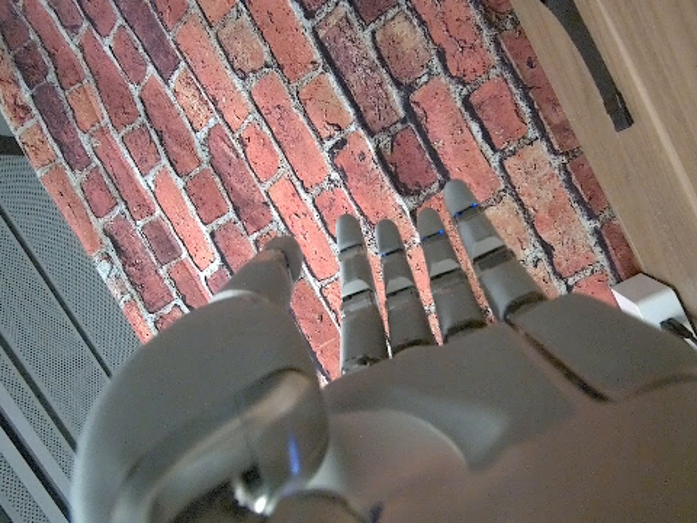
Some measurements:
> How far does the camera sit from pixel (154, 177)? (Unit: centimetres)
63.8 cm
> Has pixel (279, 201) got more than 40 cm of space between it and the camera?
yep
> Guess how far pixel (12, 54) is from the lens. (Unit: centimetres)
72.1 cm
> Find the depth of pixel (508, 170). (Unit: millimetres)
459 mm
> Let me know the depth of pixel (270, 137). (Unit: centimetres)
55.5 cm
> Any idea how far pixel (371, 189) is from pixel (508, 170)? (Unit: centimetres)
20.4 cm
